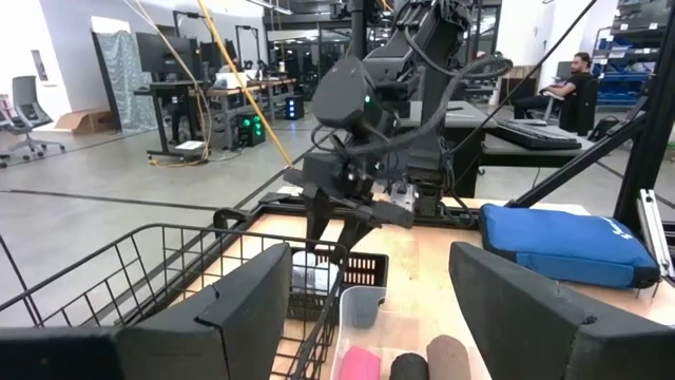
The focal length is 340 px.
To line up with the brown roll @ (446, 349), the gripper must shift right.
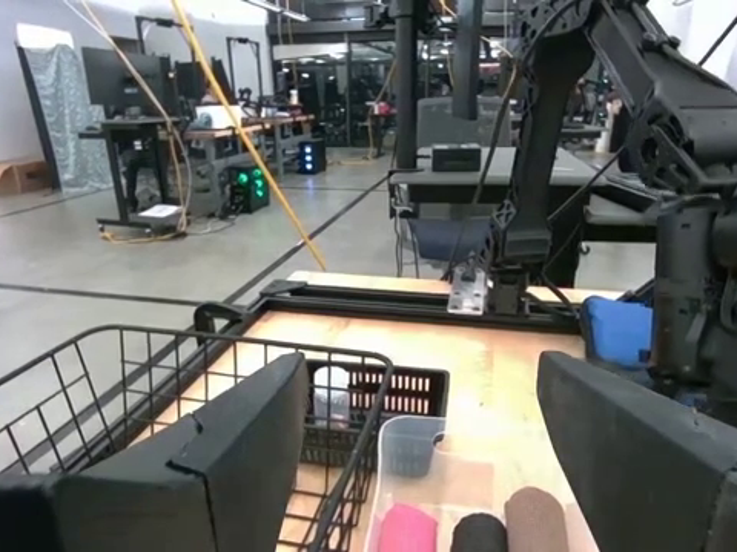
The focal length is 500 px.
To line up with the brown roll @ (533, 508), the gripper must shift right.
